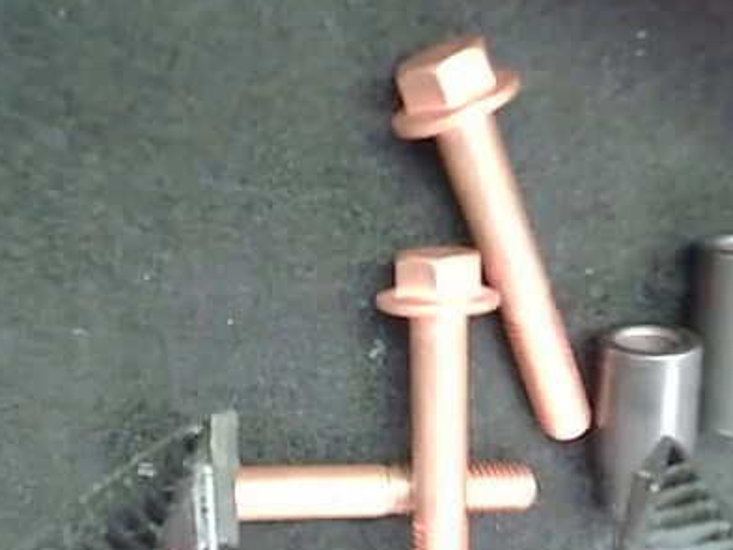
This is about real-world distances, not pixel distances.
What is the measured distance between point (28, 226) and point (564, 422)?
95 millimetres

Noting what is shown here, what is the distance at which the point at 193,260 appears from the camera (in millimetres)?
136

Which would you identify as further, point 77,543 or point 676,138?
point 676,138

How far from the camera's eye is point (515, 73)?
0.135 metres

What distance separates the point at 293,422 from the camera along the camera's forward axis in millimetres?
145

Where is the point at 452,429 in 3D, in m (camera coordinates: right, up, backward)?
(0.014, -0.026, -0.141)

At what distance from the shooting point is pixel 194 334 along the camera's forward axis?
0.456 ft

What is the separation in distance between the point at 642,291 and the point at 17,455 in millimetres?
110

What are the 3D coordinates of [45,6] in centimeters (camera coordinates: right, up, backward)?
(-4.7, 3.9, -12.4)

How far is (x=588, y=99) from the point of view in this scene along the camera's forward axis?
5.47 inches

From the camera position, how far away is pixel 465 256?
135mm

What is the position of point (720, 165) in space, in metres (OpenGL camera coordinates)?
(0.057, 0.018, -0.144)

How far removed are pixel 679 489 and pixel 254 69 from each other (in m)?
0.084

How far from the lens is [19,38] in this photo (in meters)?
0.125

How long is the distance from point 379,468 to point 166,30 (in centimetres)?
8.1

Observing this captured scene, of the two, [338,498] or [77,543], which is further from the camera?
[338,498]

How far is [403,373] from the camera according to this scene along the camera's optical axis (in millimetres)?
147

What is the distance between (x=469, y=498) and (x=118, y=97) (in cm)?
8.9

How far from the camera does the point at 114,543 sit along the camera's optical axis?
0.099m

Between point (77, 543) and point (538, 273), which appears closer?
point (77, 543)

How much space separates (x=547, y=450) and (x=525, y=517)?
1.4 centimetres
